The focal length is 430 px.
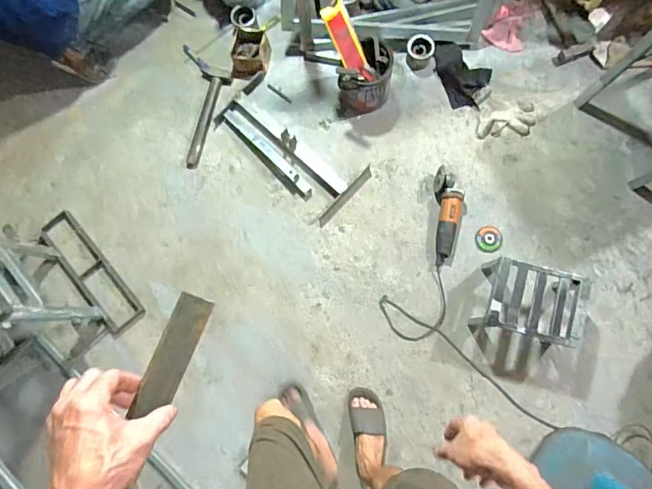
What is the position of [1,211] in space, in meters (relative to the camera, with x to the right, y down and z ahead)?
(-1.111, -0.114, 1.480)

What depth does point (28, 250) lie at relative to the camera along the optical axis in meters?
1.46

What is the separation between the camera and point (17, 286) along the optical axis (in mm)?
1202

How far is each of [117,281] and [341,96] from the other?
0.98 meters

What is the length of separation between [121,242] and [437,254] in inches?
41.42

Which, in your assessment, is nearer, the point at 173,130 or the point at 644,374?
the point at 644,374

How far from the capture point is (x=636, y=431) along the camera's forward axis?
128.7 centimetres

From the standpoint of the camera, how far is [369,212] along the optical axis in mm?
1451

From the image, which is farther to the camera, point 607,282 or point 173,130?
point 173,130

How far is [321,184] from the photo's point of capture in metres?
1.46

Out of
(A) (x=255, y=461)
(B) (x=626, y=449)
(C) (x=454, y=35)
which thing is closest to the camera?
(A) (x=255, y=461)

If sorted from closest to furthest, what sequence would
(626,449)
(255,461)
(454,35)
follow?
(255,461)
(626,449)
(454,35)

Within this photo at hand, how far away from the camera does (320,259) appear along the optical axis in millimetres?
1424

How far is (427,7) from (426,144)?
514 mm

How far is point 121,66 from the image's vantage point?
158.6 centimetres

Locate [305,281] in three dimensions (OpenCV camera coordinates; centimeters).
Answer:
(-6.8, 12.0, 141.5)

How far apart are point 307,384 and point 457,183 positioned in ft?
2.71

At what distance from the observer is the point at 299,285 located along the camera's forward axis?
55.74 inches

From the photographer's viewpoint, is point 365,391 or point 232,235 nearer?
point 365,391

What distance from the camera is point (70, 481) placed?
13.82 inches

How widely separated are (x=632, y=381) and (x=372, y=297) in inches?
32.31

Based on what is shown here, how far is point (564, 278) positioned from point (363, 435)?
73.3 centimetres

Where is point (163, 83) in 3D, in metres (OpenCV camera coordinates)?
(-0.589, -0.582, 1.561)
